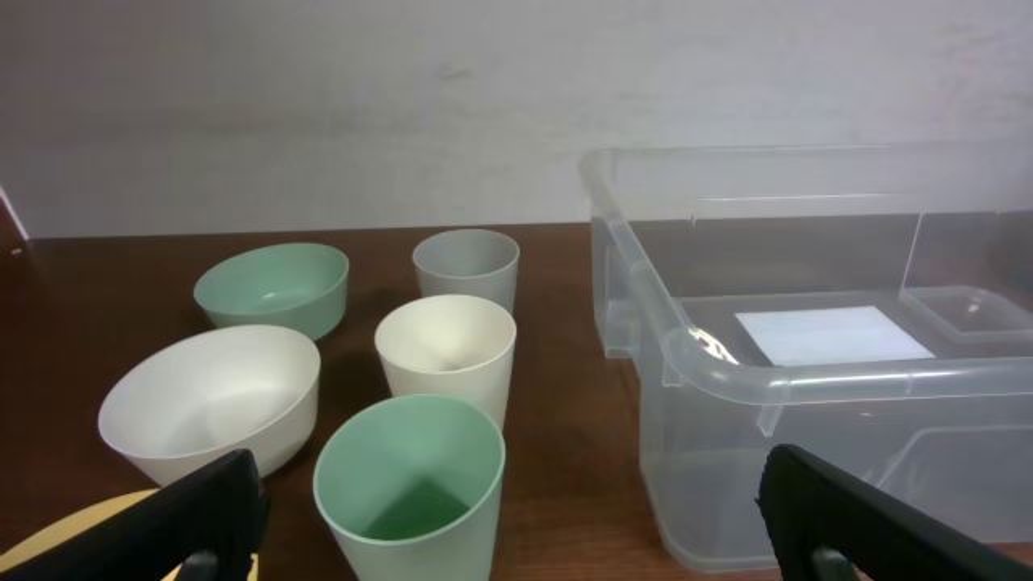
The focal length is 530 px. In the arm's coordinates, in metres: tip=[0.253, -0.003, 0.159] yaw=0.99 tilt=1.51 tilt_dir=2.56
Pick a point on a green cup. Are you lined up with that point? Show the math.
Green cup: at (410, 483)
Where the gripper would land if lowered vertically: below the image
Offset right in the image ≈ -0.055 m
Offset up in the image ≈ 0.116 m
Image right, in the arm's axes = (cos(yaw), sin(yaw)) = (cos(0.99), sin(0.99)) = (0.549, 0.836)
Image up, in the arm's axes = (-sin(yaw), cos(yaw)) = (-0.836, 0.549)
Move = offset right × image right + offset up × image up = -0.055 × (0.549, 0.836) + 0.116 × (-0.836, 0.549) = (-0.127, 0.018) m
Target = tip + move = (0.253, -0.003) + (-0.127, 0.018) = (0.126, 0.015) m
Distance to move = √((-0.127)² + 0.018²) = 0.128 m
Lined up (within 0.02 m)? 0.128 ≥ 0.02, so no
